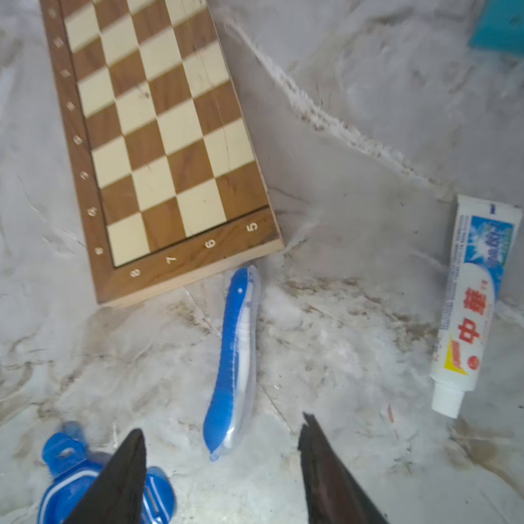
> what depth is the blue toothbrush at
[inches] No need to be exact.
7
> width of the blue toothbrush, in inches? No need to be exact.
1
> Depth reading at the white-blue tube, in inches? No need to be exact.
6
